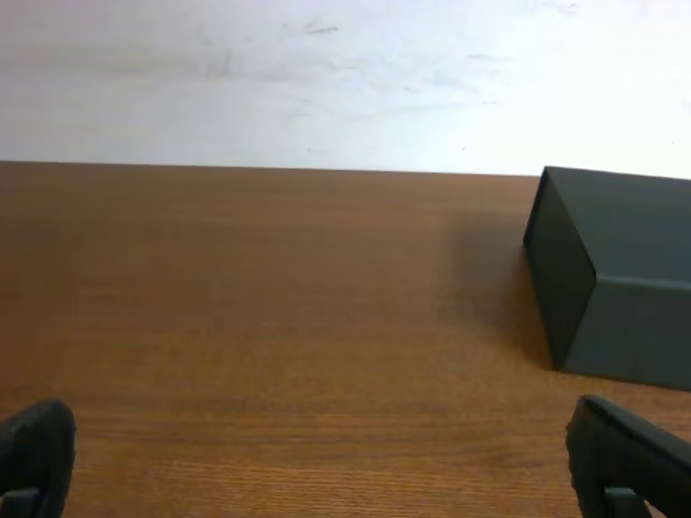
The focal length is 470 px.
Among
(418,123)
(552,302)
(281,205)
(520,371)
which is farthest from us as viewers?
(418,123)

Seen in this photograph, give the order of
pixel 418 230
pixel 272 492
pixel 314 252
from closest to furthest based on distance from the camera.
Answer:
pixel 272 492
pixel 314 252
pixel 418 230

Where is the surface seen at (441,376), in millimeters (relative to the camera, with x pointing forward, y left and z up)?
(324, -66, -81)

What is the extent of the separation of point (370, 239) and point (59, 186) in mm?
397

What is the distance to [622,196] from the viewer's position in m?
0.37

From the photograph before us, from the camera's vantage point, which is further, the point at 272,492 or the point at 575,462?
the point at 272,492

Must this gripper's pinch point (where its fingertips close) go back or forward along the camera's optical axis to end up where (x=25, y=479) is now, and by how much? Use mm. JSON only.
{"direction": "back", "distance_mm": 18}

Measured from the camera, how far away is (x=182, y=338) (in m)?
0.35

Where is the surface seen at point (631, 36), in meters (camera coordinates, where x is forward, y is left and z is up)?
(0.531, -0.323, 0.252)

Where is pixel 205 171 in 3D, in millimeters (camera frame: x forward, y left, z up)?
(608, 184, 114)

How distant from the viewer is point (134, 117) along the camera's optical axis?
0.59 m

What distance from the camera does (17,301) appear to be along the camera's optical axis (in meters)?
0.38

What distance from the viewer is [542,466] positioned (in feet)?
0.88

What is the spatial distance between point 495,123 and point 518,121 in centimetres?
2.8

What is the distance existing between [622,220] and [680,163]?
0.38m

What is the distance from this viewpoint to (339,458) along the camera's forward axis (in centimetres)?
27.0

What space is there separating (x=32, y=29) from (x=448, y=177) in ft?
1.75

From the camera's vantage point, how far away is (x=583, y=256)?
1.011ft

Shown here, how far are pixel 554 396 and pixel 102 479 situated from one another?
0.28m

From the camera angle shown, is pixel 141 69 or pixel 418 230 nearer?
pixel 418 230

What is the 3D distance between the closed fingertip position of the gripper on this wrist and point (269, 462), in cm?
19.5

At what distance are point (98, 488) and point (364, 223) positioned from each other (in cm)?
33.6

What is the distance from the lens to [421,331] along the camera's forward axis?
1.187ft

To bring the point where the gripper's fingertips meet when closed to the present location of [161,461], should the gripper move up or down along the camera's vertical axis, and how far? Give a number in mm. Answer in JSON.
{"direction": "down", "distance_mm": 82}

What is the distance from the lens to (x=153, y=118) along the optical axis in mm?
592

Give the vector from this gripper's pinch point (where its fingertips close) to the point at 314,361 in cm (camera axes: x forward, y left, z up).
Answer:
(23.8, 1.9, -3.9)

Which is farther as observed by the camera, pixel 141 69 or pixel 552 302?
pixel 141 69
